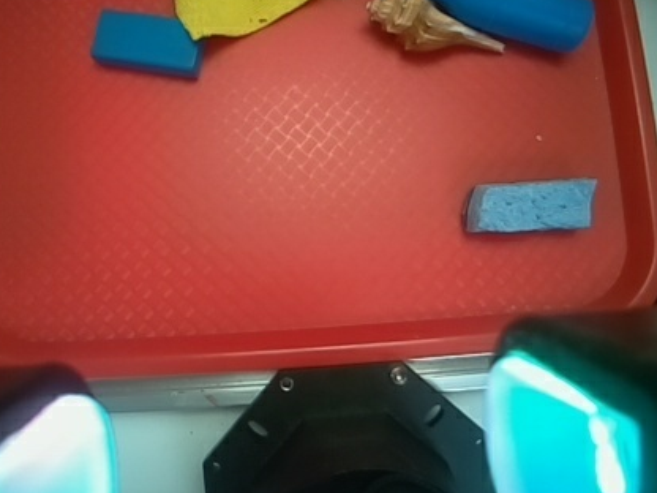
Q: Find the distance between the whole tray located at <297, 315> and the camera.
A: 29.5 cm
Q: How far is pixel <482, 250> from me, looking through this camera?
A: 30.2 cm
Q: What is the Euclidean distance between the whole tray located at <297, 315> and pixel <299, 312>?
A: 0.2 cm
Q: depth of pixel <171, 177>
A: 29.3 cm
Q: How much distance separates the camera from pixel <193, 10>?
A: 28.5 cm
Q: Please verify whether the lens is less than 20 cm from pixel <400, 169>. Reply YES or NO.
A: NO
